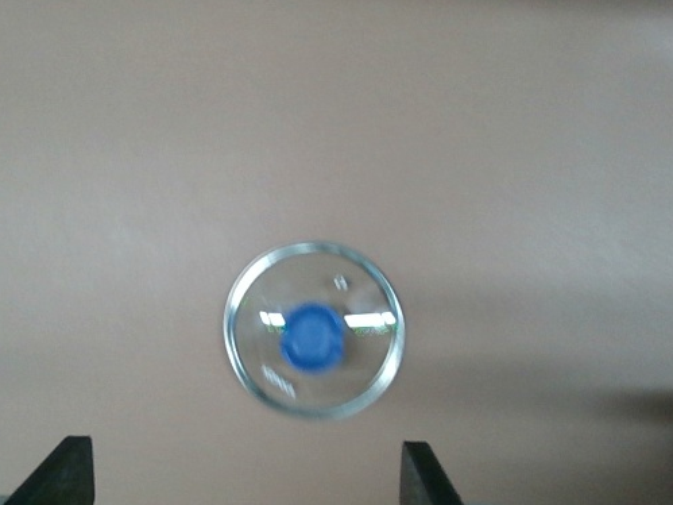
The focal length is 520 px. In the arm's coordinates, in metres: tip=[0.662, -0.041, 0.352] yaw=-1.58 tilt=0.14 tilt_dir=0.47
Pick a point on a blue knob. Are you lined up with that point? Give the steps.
Blue knob: pixel (310, 344)
Where the gripper would land: (292, 355)
Error right in the image ≈ 0.017 m
Error up in the image ≈ 0.009 m
Image right, in the arm's axes = (cos(yaw), sin(yaw)) = (cos(-1.58), sin(-1.58)) = (-0.009, -1.000)
Image up, in the arm's axes = (-sin(yaw), cos(yaw)) = (1.000, -0.009)
Move = error right * image right + error up * image up = 0.017 * (-0.009, -1.000) + 0.009 * (1.000, -0.009) = (0.009, -0.017) m
New position = tip + move = (0.662, -0.041) + (0.009, -0.017) = (0.671, -0.058) m
Length of the move = sqrt(0.009^2 + (-0.017)^2) = 0.019 m
Lined up (within 0.02 m)? 0.019 < 0.02, so yes
